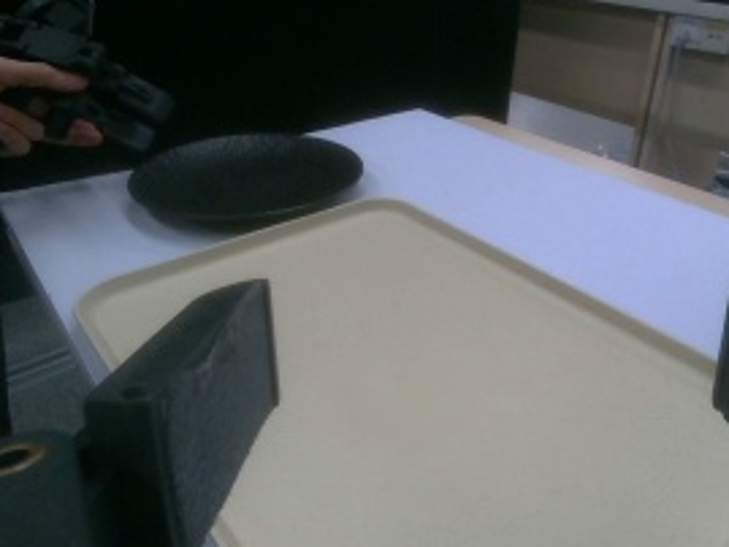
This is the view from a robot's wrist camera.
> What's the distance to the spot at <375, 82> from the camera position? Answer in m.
1.029 metres
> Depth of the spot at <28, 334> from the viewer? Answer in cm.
137.0 centimetres
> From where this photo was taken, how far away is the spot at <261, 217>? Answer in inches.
20.6 inches
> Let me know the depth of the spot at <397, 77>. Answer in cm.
104.4 centimetres
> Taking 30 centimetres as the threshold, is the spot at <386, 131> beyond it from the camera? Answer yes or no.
Yes
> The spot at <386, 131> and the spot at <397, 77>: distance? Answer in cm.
37.5 centimetres
